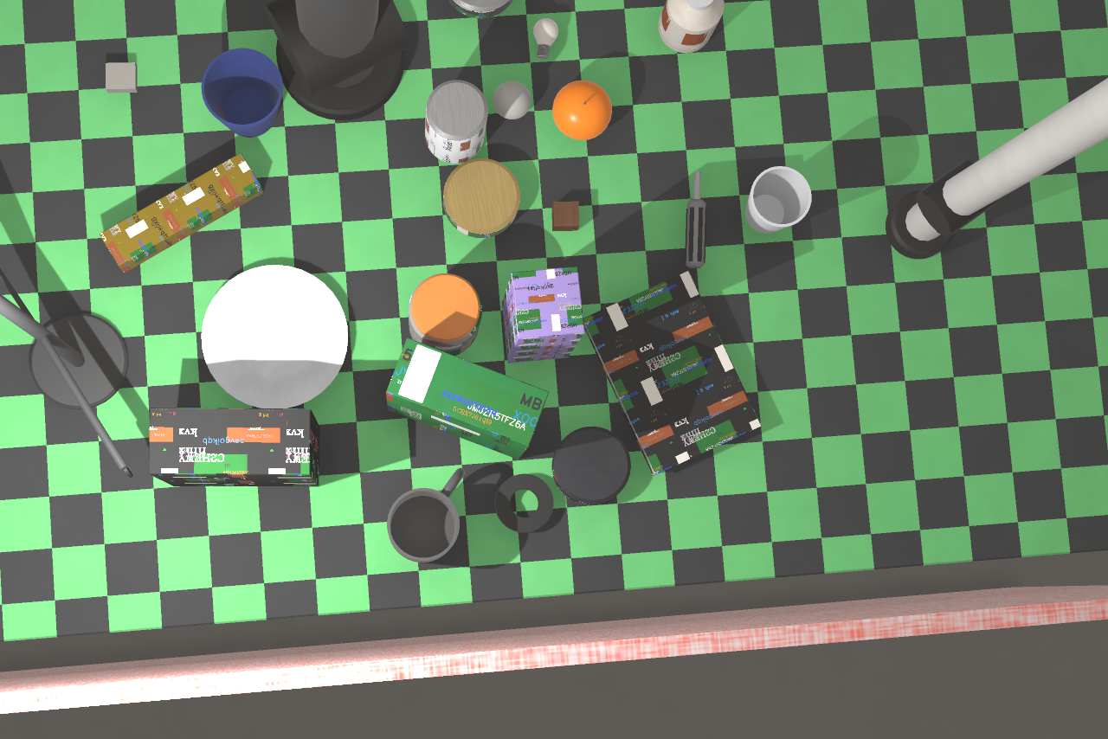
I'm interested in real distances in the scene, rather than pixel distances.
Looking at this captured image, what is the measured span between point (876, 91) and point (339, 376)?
693mm

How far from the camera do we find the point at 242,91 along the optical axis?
2225mm

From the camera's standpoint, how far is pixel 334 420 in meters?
2.194

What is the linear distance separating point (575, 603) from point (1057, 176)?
3.297ft

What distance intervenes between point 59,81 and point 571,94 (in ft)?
1.868

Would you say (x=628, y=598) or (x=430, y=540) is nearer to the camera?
(x=430, y=540)

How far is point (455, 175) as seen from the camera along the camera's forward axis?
2.200 meters

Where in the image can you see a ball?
(512, 99)

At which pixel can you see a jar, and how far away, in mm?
(445, 313), 2090 mm

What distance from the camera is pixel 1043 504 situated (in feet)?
7.355

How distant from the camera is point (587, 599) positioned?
114.85 inches

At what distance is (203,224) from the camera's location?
7.203 ft

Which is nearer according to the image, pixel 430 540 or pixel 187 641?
pixel 430 540

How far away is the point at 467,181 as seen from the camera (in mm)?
2200

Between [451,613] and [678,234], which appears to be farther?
[451,613]

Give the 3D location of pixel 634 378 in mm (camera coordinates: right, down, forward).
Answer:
(89, 10, 2199)

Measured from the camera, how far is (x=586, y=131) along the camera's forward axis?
2.203 m

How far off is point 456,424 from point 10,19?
69.0 cm

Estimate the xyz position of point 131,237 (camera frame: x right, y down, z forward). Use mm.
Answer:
(-456, -142, 2153)
